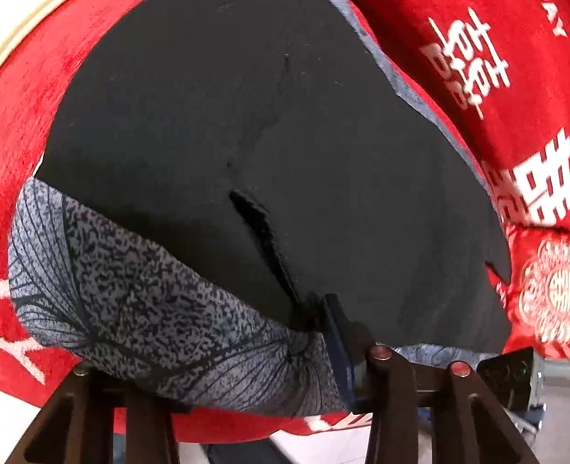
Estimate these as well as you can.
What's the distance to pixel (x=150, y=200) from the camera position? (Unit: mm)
About 83 millimeters.

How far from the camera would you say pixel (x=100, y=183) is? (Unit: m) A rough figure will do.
Looks like 0.07 meters.

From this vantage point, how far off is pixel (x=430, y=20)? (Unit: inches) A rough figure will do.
Estimated at 11 inches.

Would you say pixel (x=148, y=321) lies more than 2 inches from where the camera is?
Yes.

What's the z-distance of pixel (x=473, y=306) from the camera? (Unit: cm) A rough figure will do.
I'd say 26 centimeters.

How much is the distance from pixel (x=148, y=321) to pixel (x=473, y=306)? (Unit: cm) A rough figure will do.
~33 centimeters

